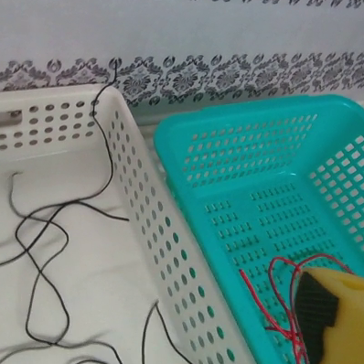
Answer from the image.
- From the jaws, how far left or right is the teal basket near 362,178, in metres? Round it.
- Right: 0.25 m
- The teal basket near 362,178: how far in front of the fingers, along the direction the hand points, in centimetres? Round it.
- ~27 cm
